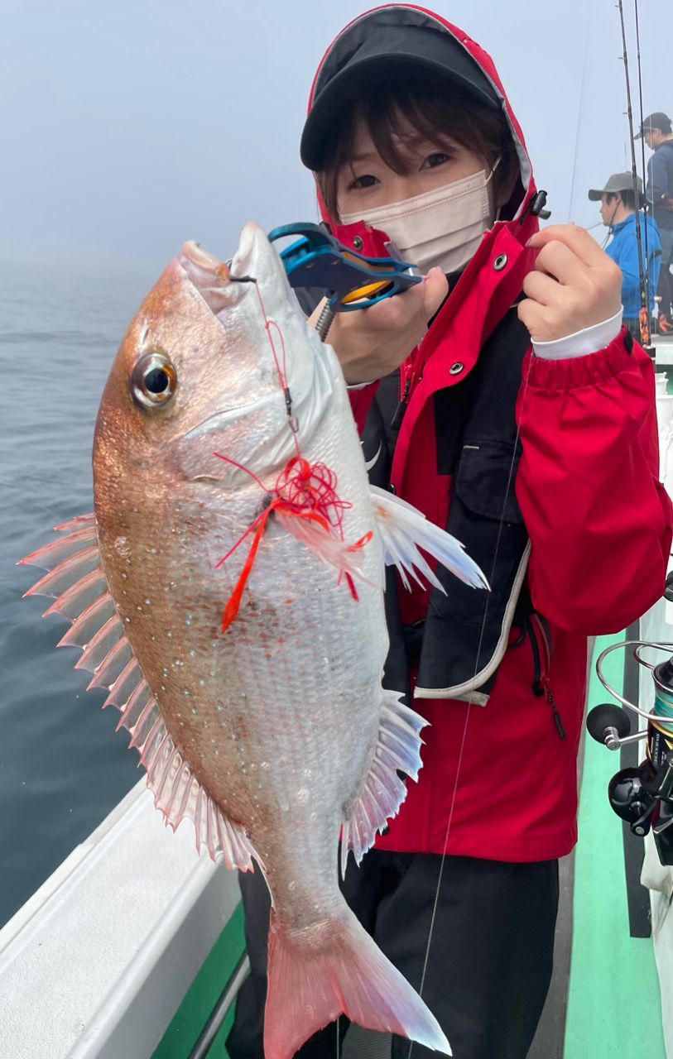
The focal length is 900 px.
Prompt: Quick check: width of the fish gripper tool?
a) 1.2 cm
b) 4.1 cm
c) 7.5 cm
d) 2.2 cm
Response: c

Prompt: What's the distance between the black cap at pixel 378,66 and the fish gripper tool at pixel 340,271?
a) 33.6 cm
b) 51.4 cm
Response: a

